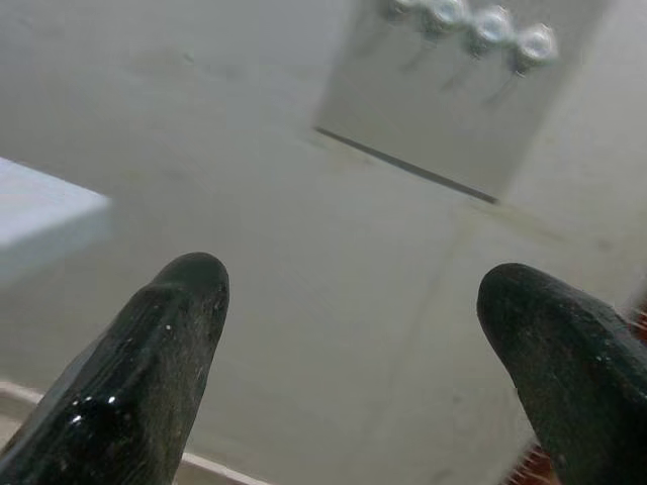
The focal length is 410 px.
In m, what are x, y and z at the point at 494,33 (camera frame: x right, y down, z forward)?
(0.210, -0.263, 0.516)

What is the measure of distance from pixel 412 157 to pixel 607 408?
55.8 centimetres

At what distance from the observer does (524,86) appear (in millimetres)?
539

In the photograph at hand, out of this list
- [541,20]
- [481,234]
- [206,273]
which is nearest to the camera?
[206,273]

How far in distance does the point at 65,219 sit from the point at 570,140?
2.024 ft

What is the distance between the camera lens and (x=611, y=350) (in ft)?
0.209

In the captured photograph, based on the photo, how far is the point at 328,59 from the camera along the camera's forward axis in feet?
1.856

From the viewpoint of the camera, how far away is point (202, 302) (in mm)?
81

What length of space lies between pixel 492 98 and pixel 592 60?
125 mm

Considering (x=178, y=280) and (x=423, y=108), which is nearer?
(x=178, y=280)

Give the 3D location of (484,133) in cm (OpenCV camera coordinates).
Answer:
(21.7, -15.0, 56.8)

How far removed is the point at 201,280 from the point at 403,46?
545 mm

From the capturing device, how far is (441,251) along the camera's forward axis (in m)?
0.636

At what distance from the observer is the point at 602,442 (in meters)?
0.063

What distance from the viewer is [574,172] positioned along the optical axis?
572 millimetres

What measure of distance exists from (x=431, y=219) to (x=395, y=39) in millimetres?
256

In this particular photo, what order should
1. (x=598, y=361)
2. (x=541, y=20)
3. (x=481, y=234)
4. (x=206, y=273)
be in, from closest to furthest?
(x=598, y=361) → (x=206, y=273) → (x=541, y=20) → (x=481, y=234)

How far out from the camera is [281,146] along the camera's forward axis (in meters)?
0.618

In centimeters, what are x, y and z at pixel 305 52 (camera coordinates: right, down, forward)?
(-3.1, -26.3, 56.7)

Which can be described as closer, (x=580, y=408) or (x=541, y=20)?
(x=580, y=408)

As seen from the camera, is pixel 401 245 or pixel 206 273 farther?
pixel 401 245

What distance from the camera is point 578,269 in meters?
0.619

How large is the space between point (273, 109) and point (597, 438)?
1.951ft
